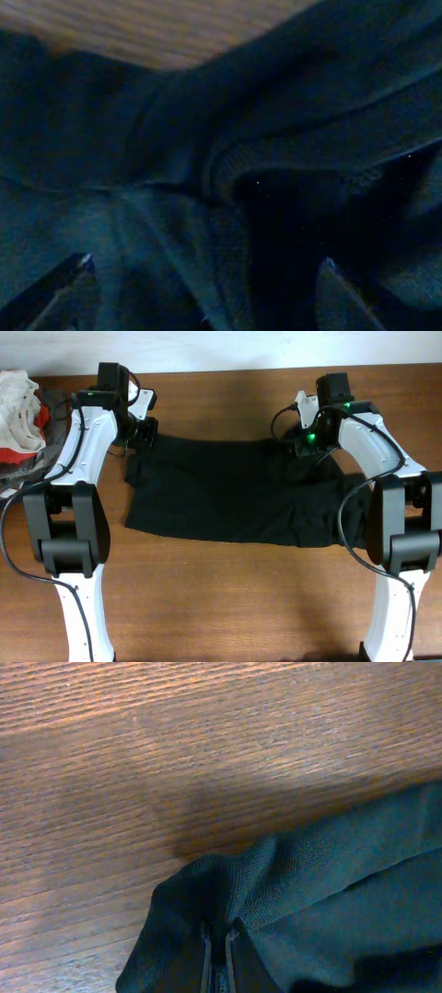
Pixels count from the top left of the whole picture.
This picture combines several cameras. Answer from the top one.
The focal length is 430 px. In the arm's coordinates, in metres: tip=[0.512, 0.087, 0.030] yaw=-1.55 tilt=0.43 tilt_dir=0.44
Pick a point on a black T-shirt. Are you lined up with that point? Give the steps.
Black T-shirt: at (223, 148)
Where the gripper would land: (227, 229)
Error right in the image ≈ 0.001 m
Error up in the image ≈ 0.026 m
Image right, in the arm's axes = (cos(yaw), sin(yaw)) = (cos(-1.55), sin(-1.55)) = (0.021, -1.000)
Image up, in the arm's axes = (-sin(yaw), cos(yaw)) = (1.000, 0.021)
Move = error right * image right + error up * image up = 0.001 * (0.021, -1.000) + 0.026 * (1.000, 0.021) = (0.026, 0.000) m
Target = tip + move = (0.512, 0.087) + (0.026, 0.000) = (0.538, 0.087) m
Distance to move = sqrt(0.026^2 + 0.000^2) = 0.026 m
Lined up (within 0.02 m)? 0.026 >= 0.02, so no
